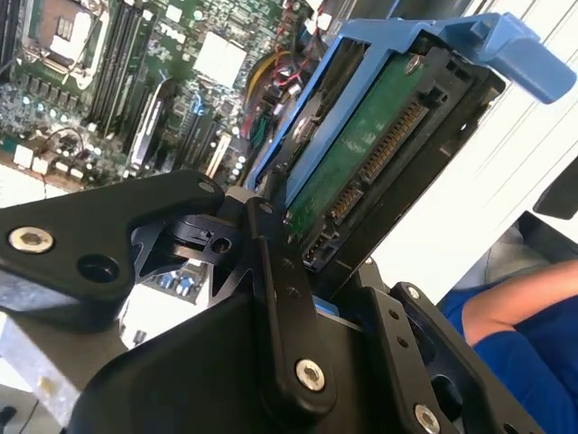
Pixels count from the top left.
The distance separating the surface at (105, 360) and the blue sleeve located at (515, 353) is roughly 29 inches.
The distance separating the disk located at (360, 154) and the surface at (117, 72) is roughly 15 inches.
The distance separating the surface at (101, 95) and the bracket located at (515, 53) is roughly 17 inches.
